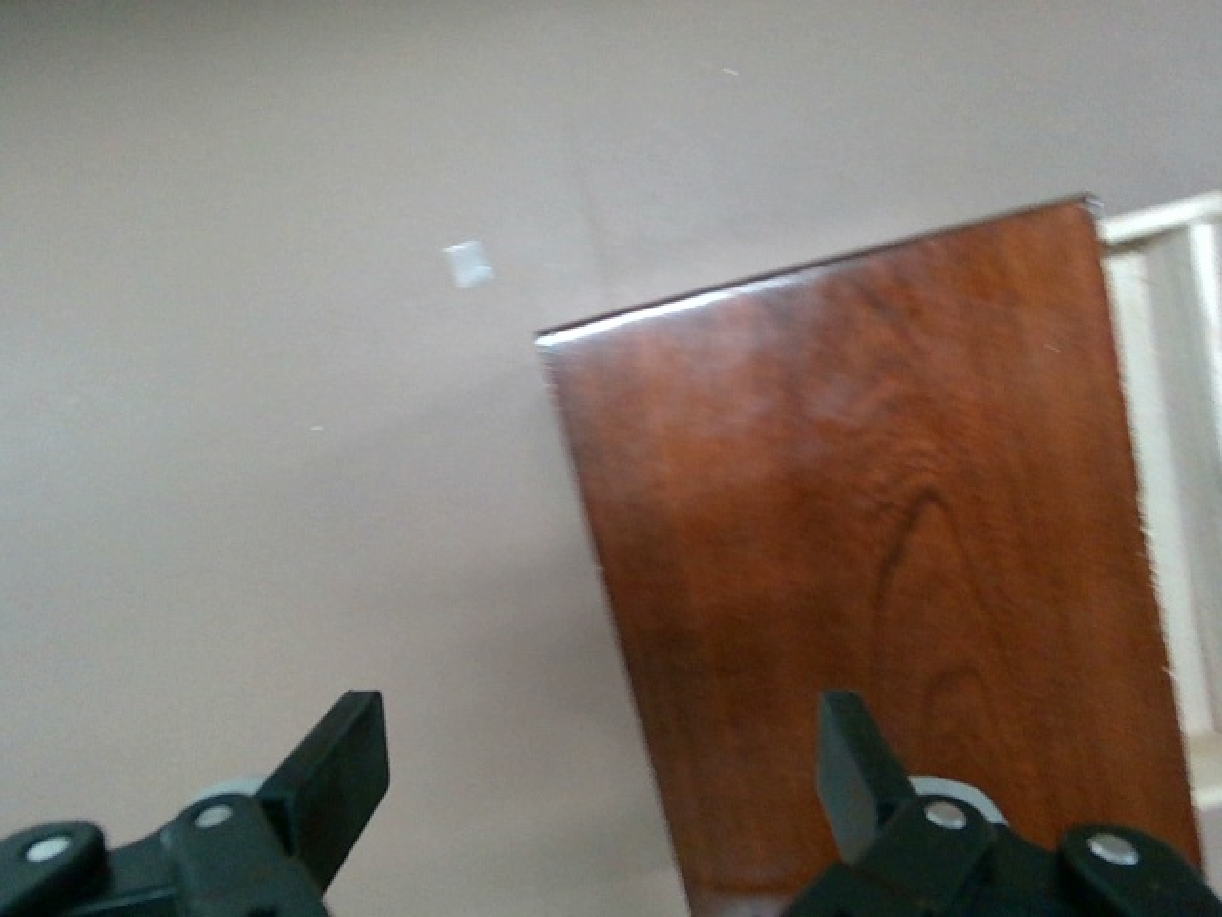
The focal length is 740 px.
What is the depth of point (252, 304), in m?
0.539
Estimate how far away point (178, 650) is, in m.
0.573
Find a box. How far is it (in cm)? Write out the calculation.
Position in the image: (881, 554)
Endpoints: (626, 658), (1141, 529)
Apparent span = √((1141 - 626)² + (658 - 529)²) = 531 px
True span ≈ 24.9 cm
Distance = focal length · true span / apparent span = 740 · 24.9 / 531 = 34.7 cm
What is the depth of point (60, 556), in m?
0.564
